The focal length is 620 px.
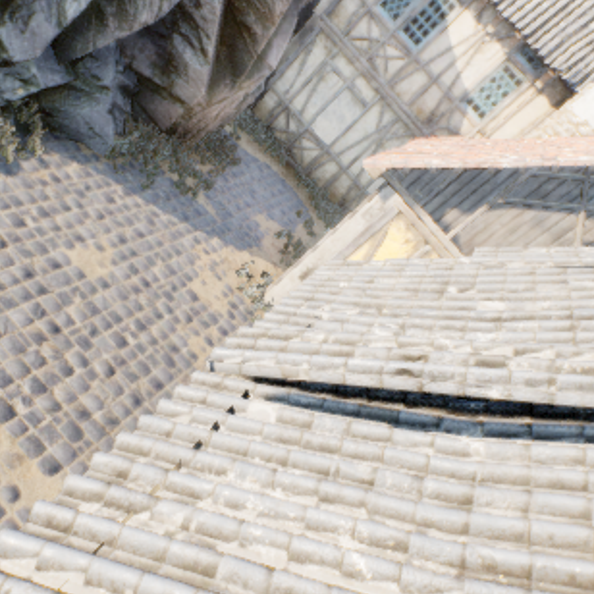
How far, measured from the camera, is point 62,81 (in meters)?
9.16

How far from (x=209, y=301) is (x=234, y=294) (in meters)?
0.79

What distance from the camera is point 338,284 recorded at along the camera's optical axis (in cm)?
517

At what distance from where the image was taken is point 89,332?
24.0ft

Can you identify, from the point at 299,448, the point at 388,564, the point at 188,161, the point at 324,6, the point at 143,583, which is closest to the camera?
the point at 143,583

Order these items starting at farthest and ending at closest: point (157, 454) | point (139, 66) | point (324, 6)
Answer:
point (324, 6) → point (139, 66) → point (157, 454)

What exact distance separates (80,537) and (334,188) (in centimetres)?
1480

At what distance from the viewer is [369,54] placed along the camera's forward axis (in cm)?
1517

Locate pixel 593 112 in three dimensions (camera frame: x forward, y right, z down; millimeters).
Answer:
(12992, 5850, -3650)

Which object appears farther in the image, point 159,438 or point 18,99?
point 18,99

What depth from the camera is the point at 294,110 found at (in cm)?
1612

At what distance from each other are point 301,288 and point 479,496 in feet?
9.24

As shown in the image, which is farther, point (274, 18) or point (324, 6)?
point (324, 6)

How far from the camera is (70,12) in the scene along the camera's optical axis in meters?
8.48

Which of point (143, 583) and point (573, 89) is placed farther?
point (573, 89)

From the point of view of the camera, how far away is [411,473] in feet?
8.91

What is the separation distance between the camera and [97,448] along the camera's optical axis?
6.33 meters

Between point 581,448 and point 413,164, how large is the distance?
6653 millimetres

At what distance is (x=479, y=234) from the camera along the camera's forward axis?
30.7ft

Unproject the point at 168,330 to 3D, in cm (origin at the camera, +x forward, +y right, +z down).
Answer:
(845, -180, 48)

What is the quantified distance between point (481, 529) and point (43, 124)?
9.01 m

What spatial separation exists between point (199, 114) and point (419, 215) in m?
5.02

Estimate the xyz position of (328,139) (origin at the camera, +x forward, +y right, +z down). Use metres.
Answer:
(16.07, 0.76, -4.00)
